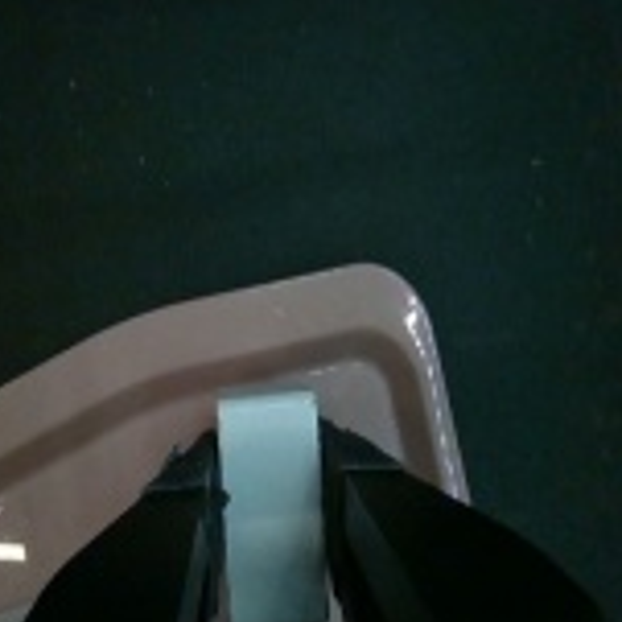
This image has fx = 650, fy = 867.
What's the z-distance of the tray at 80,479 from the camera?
6.4 in
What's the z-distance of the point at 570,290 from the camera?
7.4 in
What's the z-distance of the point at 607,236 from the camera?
7.5 in
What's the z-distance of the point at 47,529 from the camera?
6.3 in
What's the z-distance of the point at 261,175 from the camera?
6.9 in
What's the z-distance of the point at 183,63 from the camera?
6.8 in
